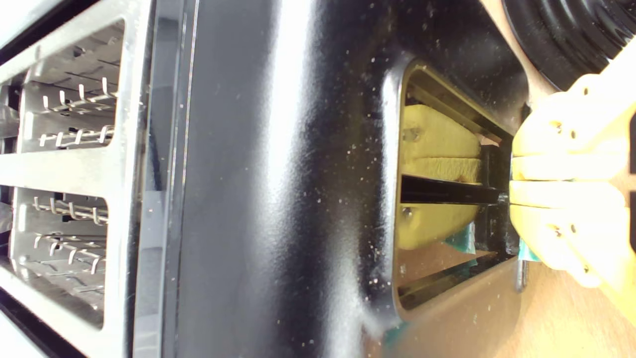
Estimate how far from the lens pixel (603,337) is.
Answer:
238 mm.
